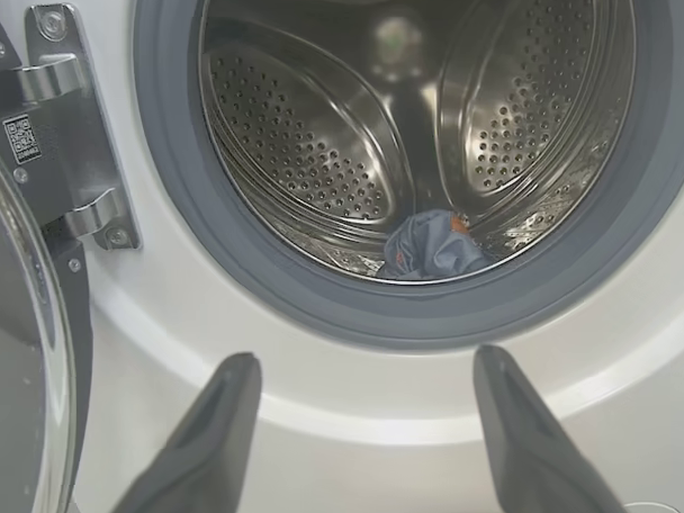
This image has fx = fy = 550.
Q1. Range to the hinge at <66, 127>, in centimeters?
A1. approx. 30.4 centimeters

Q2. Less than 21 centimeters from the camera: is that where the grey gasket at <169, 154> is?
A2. no

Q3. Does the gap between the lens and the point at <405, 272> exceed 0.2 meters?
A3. yes

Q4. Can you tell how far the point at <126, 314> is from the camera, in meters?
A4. approx. 0.372 meters

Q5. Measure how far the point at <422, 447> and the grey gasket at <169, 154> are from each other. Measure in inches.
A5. approx. 10.9 inches

